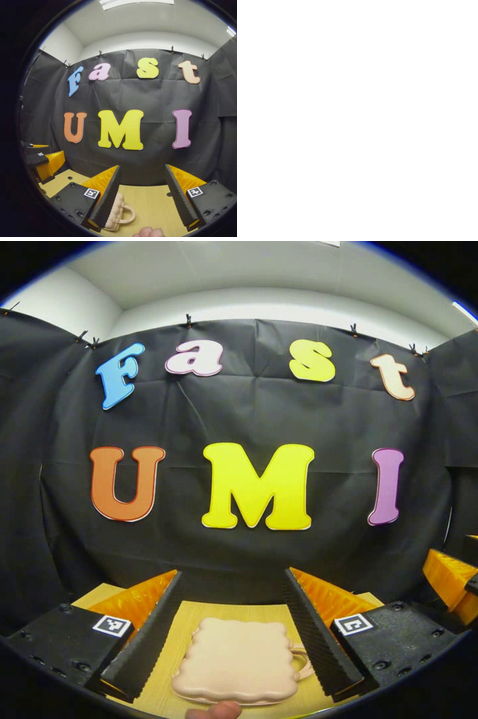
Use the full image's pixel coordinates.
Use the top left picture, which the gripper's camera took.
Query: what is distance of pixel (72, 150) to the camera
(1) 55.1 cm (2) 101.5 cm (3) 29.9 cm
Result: (2)
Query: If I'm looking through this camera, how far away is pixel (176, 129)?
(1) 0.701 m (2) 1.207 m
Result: (1)
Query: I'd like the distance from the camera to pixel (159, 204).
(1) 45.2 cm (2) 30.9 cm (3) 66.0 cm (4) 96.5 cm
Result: (1)
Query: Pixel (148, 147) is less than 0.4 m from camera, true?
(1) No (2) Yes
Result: (1)
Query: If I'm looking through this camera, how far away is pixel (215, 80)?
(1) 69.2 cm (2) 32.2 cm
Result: (1)
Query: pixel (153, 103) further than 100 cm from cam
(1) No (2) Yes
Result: (1)
